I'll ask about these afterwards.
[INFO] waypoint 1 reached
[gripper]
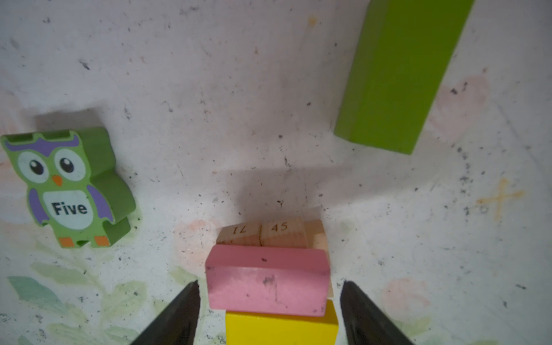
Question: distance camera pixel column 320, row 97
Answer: Around 10.7 cm.

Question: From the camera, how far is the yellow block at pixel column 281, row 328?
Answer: Around 10.4 cm.

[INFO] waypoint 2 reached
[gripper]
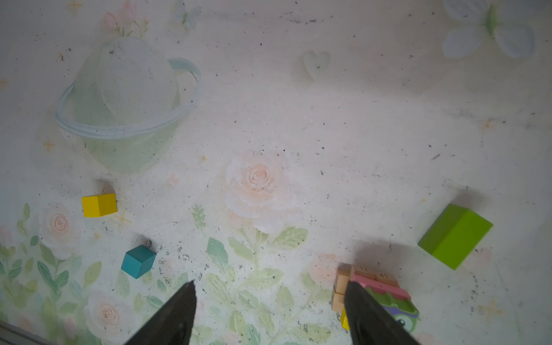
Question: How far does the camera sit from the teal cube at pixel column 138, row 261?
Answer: Around 29.1 cm.

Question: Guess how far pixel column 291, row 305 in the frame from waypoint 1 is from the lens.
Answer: Around 9.8 cm.

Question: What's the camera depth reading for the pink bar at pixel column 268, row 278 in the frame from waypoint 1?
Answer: Around 9.4 cm.

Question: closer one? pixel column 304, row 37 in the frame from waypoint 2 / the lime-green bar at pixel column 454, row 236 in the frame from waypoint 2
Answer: The lime-green bar at pixel column 454, row 236 in the frame from waypoint 2.

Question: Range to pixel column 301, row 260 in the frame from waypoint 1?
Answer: Around 9.3 cm.

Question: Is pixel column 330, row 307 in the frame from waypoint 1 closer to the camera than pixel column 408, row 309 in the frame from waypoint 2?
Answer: Yes.

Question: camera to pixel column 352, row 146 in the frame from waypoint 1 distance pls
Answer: Around 11.5 cm.

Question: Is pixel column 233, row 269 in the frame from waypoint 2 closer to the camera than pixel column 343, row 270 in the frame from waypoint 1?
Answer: No.

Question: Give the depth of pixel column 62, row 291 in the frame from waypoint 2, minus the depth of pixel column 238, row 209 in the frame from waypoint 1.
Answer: 23.4 cm.

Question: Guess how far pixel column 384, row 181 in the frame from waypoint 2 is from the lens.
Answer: Around 24.6 cm.

